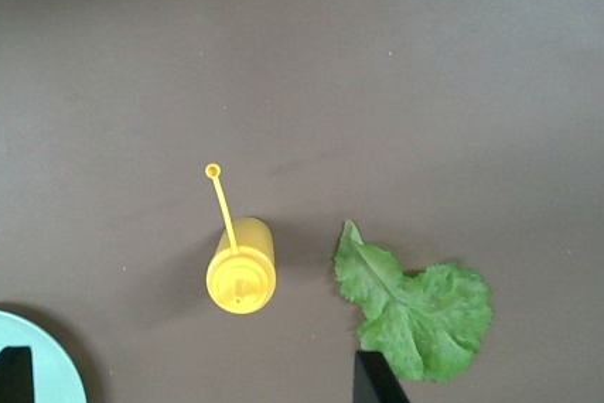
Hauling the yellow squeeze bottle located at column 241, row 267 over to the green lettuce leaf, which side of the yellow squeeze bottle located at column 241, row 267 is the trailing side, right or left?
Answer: left
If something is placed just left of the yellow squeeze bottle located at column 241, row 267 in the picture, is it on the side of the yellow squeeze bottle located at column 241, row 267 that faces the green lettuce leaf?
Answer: no
